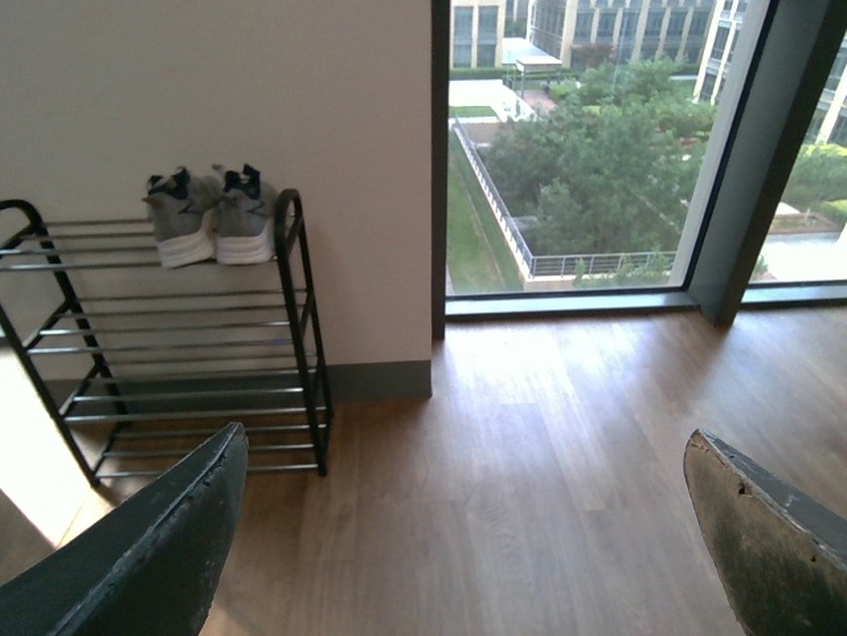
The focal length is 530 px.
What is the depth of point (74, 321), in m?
0.997
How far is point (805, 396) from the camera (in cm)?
125.3
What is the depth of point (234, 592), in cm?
84.3
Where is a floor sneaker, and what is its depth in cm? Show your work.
Pixel: (180, 199)
Endpoints: (176, 172), (199, 260)
Apparent span = √((199 − 176)² + (260 − 172)²) = 91 px
Physical span ≈ 14.3 cm
Depth = focal length × physical span ÷ apparent span = 530 × 14.3 ÷ 91 = 83.3 cm
